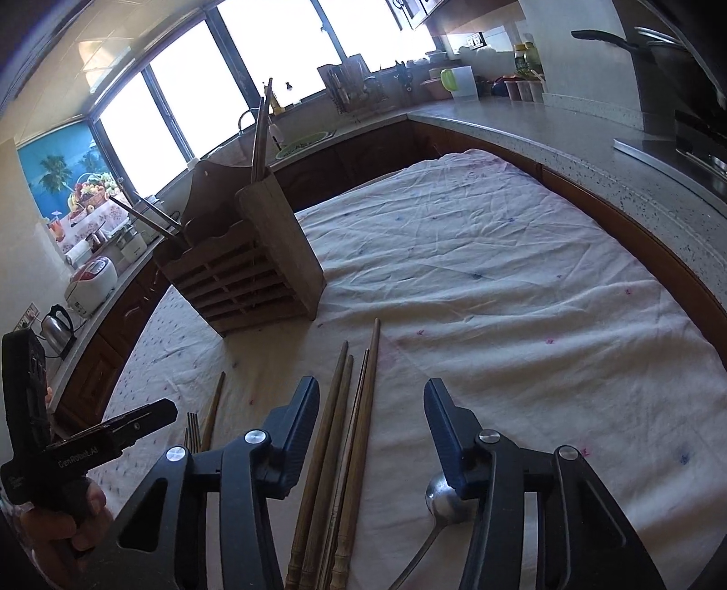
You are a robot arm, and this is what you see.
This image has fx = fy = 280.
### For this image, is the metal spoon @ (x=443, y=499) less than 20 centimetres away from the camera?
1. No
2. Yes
2

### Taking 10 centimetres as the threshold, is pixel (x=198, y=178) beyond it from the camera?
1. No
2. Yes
2

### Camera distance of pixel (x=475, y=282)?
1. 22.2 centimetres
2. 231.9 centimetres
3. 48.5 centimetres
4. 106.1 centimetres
1

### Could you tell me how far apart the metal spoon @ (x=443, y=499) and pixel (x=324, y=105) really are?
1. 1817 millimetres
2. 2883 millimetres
1

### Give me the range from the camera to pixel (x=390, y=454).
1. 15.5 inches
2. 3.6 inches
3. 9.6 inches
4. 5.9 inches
4

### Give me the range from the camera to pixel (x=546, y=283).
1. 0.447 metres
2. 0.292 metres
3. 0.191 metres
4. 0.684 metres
3

